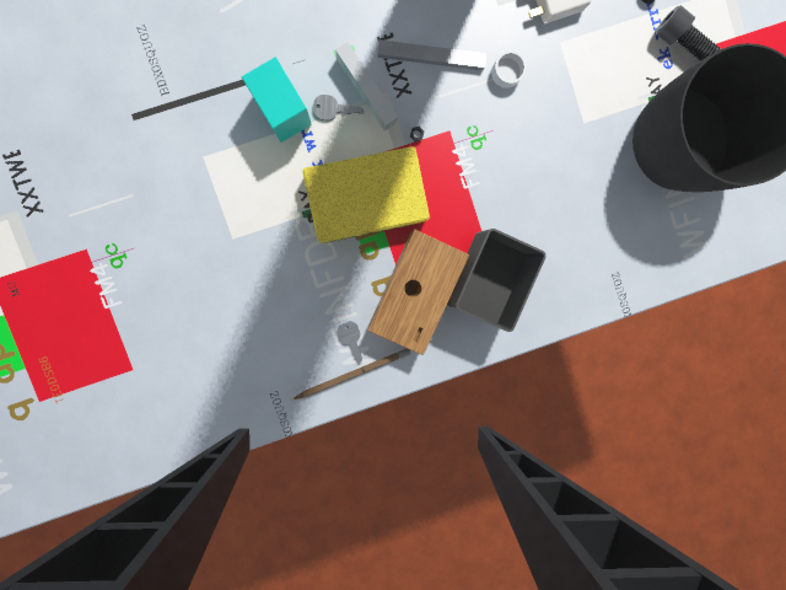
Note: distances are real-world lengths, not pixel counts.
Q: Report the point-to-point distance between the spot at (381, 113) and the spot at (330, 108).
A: 5.3 centimeters.
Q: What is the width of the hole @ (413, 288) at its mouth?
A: 1.7 centimeters.
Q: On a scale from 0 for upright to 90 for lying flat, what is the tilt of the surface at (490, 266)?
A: 90 degrees.
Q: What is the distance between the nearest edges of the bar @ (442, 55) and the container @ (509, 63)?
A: 0.9 centimeters.
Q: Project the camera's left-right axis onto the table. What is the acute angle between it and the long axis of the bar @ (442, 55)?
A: 5 degrees.
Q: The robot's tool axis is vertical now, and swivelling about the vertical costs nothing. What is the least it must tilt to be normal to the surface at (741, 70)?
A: 87 degrees.
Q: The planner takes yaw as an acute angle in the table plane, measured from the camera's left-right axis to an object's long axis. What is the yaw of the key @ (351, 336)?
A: 71 degrees.
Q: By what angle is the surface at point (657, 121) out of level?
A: 87 degrees.
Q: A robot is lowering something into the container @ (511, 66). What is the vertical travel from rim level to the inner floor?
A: 1.3 centimeters.
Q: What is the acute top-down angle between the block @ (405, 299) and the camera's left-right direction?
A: 65 degrees.
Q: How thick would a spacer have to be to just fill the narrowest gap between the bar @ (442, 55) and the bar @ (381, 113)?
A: 2.1 centimeters.
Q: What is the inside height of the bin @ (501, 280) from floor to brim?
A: 4.9 centimeters.
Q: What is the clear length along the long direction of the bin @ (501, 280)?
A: 7.9 centimeters.
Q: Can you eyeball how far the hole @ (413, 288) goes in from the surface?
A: 2.8 centimeters.
